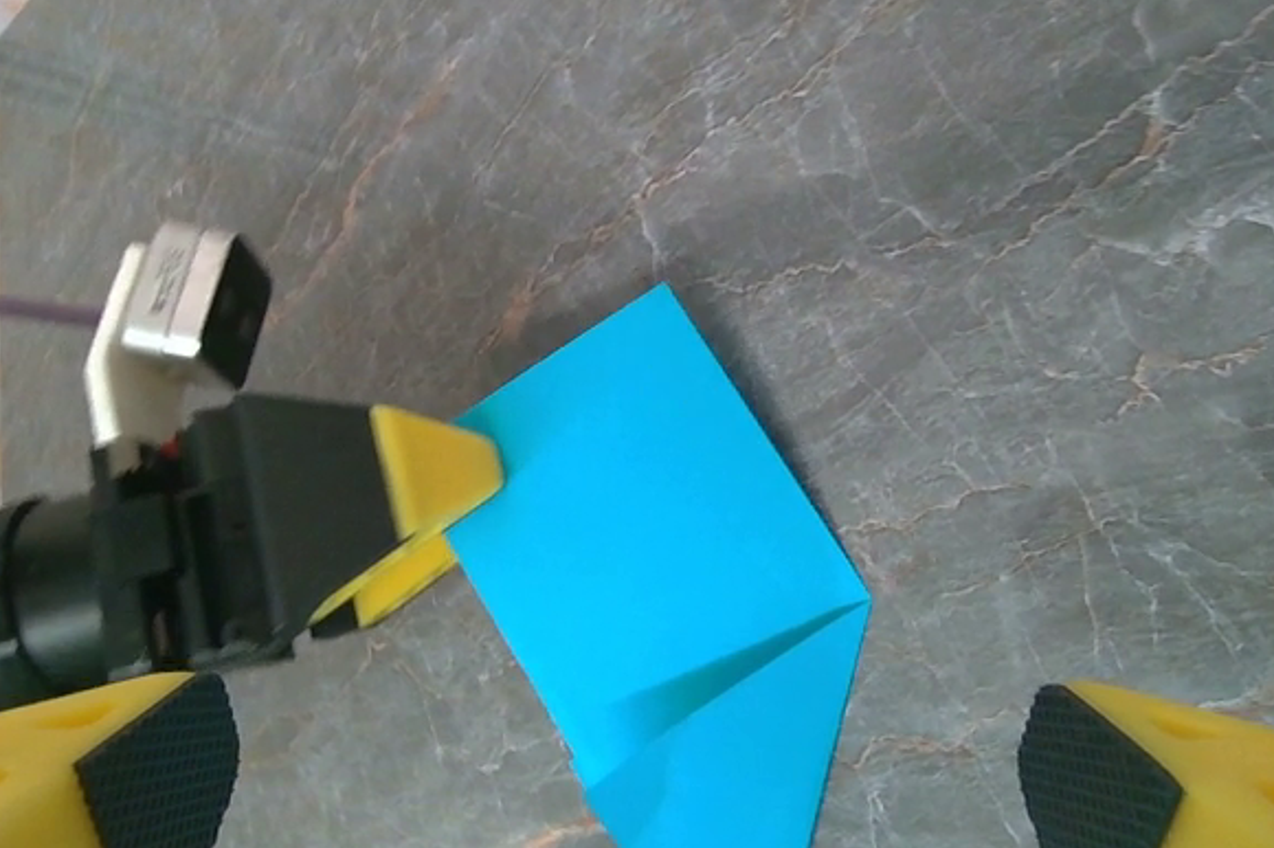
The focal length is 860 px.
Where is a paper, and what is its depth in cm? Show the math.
Pixel: (668, 587)
Edge pixels: (522, 376), (812, 827)
Size in pixels = sqrt((812 - 522)**2 + (827 - 376)**2) = 536 px
Physical size ~ 14.6 cm
Depth = focal length * physical size / size in pixels = 860 * 14.6 / 536 = 23.4 cm
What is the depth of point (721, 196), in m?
0.251
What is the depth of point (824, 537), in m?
0.225
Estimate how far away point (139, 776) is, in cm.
7.7
